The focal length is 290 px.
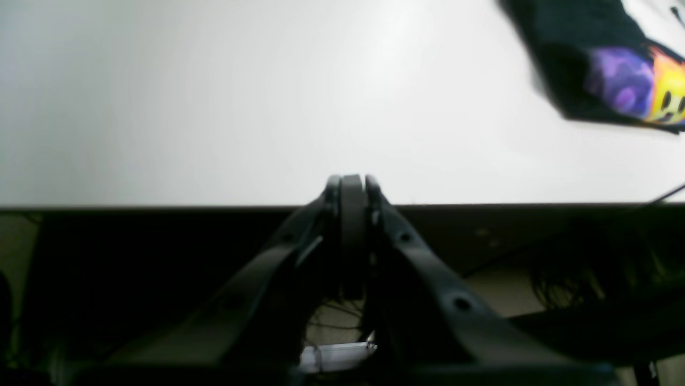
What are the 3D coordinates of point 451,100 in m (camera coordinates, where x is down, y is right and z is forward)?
(-0.086, 0.093, 0.262)

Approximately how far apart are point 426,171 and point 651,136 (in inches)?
9.93

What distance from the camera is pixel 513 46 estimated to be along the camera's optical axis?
0.312 metres

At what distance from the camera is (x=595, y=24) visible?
1.028 ft

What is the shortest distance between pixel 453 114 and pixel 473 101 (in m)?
0.030

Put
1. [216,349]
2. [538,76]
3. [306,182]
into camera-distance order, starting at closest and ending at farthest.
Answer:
[216,349] < [306,182] < [538,76]

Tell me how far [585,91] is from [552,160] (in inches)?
3.46

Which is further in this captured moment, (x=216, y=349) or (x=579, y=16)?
(x=579, y=16)

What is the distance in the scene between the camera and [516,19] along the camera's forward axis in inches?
13.24

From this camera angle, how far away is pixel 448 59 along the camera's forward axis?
28.4 cm

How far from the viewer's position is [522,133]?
0.850 ft

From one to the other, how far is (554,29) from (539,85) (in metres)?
0.073

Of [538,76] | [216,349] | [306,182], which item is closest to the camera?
[216,349]

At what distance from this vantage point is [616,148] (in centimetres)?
26.9

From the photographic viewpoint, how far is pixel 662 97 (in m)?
0.268

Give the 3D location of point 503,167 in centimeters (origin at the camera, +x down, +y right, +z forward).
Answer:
(-2.4, 12.9, 24.0)

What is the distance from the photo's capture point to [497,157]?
0.798 feet

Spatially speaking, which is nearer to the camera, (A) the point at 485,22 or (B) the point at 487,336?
(B) the point at 487,336

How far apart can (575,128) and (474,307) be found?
29.4 centimetres

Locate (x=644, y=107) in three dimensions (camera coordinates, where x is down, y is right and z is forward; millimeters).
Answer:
(-84, 281, 271)

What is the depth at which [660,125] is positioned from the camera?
0.288 meters

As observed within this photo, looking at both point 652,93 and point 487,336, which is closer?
point 487,336

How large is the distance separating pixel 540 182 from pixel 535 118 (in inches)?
2.77
